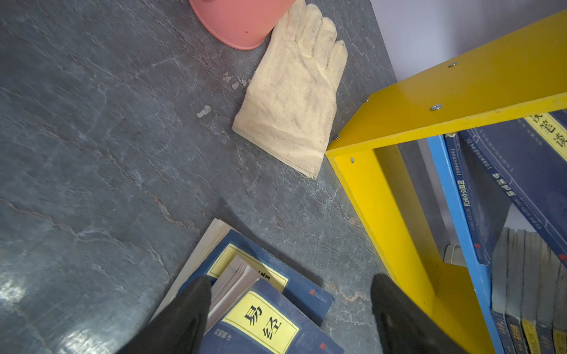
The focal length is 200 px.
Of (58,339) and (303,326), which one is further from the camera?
(303,326)

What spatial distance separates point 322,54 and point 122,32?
9.72 inches

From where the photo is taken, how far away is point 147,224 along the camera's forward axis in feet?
0.54

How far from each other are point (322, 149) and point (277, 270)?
0.16 metres

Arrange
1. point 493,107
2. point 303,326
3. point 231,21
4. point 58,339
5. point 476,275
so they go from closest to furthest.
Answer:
point 58,339 < point 493,107 < point 231,21 < point 303,326 < point 476,275

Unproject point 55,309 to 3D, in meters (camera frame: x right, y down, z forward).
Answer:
(-0.153, 0.083, 0.131)

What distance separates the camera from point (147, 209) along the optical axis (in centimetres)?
16.5

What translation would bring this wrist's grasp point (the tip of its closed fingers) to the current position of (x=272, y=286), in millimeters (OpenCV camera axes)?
(-13, 53, 104)

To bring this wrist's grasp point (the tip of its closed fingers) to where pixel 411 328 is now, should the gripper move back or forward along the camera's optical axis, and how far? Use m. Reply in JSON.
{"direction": "back", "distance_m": 0.029}

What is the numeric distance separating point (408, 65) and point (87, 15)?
1.931 feet

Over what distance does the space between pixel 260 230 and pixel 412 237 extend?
394 mm

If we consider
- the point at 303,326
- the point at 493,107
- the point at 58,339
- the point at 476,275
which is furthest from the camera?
the point at 476,275

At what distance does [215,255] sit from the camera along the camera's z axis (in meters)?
0.17

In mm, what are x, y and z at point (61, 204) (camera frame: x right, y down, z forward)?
(-154, 20, 136)

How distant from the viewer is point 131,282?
0.509ft

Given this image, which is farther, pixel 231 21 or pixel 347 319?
pixel 347 319

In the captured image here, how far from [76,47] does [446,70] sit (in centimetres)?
41.3

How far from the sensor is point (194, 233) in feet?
0.61

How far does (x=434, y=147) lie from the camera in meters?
0.20

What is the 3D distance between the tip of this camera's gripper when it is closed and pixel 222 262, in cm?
10.6

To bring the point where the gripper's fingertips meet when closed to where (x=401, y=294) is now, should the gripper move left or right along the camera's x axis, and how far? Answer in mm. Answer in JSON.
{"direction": "right", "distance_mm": 46}

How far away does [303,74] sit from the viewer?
0.918ft

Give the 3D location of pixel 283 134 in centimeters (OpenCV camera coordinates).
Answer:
(-0.4, -4.7, 25.0)

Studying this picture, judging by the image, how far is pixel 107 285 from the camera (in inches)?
5.79

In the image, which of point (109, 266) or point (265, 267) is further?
point (265, 267)

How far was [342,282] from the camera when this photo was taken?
0.31 m

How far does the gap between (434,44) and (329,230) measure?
1.540 feet
